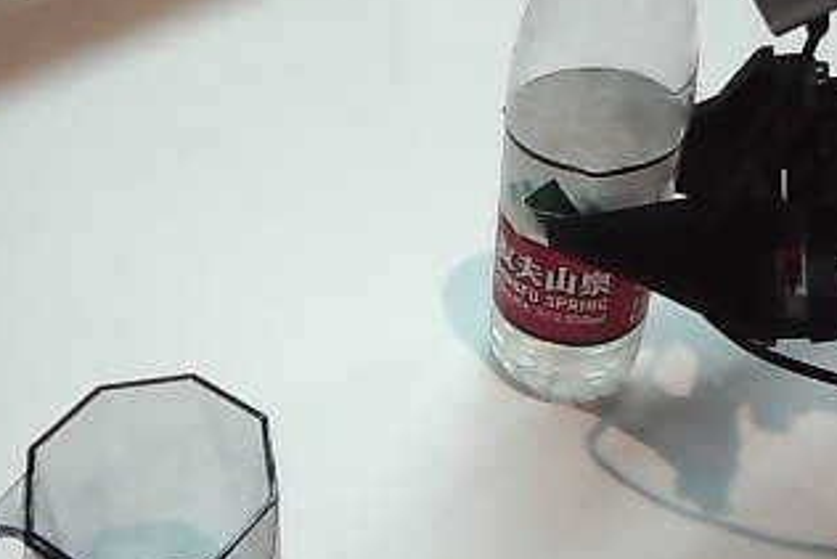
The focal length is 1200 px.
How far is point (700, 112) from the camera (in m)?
0.436
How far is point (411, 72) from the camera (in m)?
0.690
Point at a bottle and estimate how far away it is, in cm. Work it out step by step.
Position in the image: (607, 43)
Opposite edges: (507, 104), (682, 133)
Span in the image = sqrt((682 - 507)^2 + (133 - 104)^2) = 177 px
Actual span: about 6.0 cm
Depth = focal length * actual span / span in the image = 1200 * 6.0 / 177 = 40.7 cm
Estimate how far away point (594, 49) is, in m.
0.395
